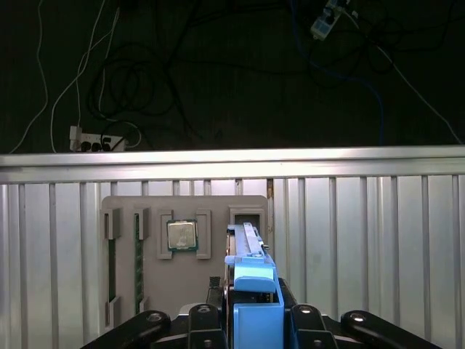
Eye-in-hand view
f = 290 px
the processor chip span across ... 3.4 centimetres.
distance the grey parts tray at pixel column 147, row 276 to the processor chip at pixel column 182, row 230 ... 7.5 centimetres.
